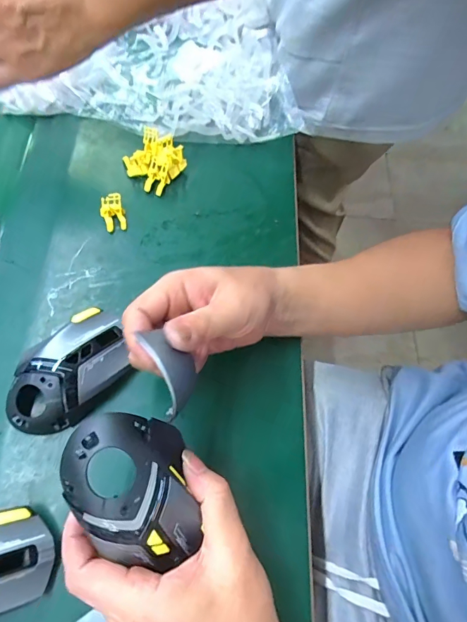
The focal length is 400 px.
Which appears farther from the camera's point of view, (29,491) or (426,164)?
(426,164)

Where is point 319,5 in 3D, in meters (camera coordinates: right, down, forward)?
(0.082, -0.300, 0.409)

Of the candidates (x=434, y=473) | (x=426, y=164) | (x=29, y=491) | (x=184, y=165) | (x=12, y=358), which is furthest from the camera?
(x=426, y=164)

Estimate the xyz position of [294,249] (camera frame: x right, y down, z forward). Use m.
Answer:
(0.061, -0.064, 0.426)

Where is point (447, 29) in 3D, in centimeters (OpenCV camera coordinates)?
(19.9, -26.5, 40.6)

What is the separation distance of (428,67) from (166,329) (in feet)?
1.315

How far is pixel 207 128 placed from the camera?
46.8cm

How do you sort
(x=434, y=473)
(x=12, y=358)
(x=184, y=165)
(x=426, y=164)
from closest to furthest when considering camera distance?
(x=12, y=358)
(x=434, y=473)
(x=184, y=165)
(x=426, y=164)

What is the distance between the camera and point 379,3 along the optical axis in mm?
386

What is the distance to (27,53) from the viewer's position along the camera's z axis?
0.309 m

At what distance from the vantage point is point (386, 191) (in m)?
1.339

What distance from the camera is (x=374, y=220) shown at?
1.322 meters

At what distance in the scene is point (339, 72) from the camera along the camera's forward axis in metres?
0.443

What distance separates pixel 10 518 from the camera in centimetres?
25.9

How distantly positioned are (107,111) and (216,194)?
0.514 feet

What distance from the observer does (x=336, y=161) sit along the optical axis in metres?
0.540

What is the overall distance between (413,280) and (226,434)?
21.2 cm

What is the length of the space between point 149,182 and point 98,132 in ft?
0.319

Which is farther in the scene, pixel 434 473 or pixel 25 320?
pixel 434 473

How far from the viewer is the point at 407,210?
1342 millimetres

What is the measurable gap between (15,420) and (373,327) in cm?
32.0

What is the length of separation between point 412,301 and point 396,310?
0.016m
